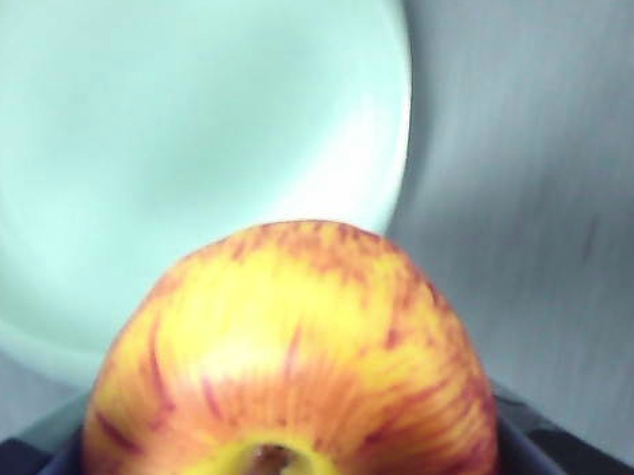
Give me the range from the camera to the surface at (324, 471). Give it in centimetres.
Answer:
Approx. 9 centimetres
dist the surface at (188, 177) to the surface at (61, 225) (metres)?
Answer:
Approx. 0.06 metres
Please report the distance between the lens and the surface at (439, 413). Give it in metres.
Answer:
Approx. 0.09 metres
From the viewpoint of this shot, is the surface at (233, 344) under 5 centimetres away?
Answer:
No
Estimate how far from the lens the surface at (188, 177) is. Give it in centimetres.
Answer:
Approx. 25 centimetres
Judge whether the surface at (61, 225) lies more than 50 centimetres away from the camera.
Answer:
No
